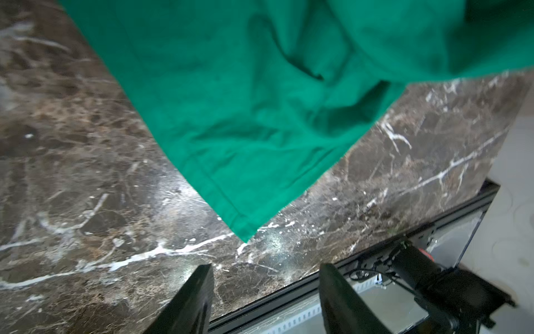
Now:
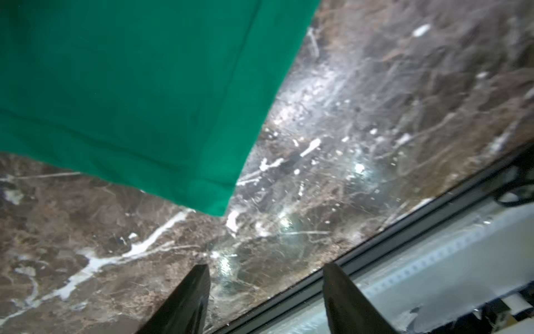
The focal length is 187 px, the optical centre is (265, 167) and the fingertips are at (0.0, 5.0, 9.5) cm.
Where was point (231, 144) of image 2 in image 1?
[266, 212]
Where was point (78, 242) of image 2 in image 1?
[164, 233]
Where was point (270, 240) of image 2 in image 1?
[250, 266]
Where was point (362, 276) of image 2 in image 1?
[282, 311]
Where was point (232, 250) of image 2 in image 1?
[229, 266]
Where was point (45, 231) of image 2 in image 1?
[157, 222]
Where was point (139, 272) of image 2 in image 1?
[172, 265]
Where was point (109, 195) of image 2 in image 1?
[204, 215]
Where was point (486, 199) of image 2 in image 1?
[346, 275]
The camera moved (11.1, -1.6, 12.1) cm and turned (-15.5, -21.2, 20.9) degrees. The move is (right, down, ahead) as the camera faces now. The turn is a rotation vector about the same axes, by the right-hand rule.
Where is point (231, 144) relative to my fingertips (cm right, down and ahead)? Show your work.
In image 1: (266, 212)
Lens distortion: small
Corrected for the turn = (266, 212) rotated by (15.5, 21.2, -20.9) degrees = (345, 146)
Disparity in x = 345 - 231 = 114 px
Pixels from centre = 345 - 265 = 80 px
Depth = (focal length × move right - pixels from centre × move ahead) / disparity = (187 × 11.1 - 80 × 12.1) / 114 = (2075.7 - 968) / 114 = 1107.7 / 114 = 9.7 cm
Right of the camera = (x - centre x) × depth / focal length = (231 - 265) × 9.7 / 187 = -1.8 cm
Down from the camera = (y - centre y) × depth / focal length = (144 - 167) × 9.7 / 187 = -1.2 cm
Offset = (right, down, depth) - fingertips = (-1.8, -1.2, 9.7) - (0.0, 5.0, 9.5) = (-1.8, -6.2, 0.2) cm
Between the fingers? no
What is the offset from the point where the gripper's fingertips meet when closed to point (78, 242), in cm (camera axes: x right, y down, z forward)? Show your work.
In image 1: (164, 233)
Lens distortion: small
Corrected for the turn = (164, 233) rotated by (15.5, 21.2, -20.9) degrees = (260, 192)
Disparity in x = 260 - 78 = 182 px
Pixels from centre = 260 - 265 = -5 px
Depth = (focal length × move right - pixels from centre × move ahead) / disparity = (187 × 11.1 - (-5) × 12.1) / 182 = (2075.7 - (-60.5)) / 182 = 2136.2 / 182 = 11.7 cm
Right of the camera ≈ -11.7 cm
Down from the camera ≈ 4.4 cm
Offset = (right, down, depth) - fingertips = (-11.7, 4.4, 11.7) - (0.0, 5.0, 9.5) = (-11.7, -0.6, 2.2) cm
Between the fingers? no
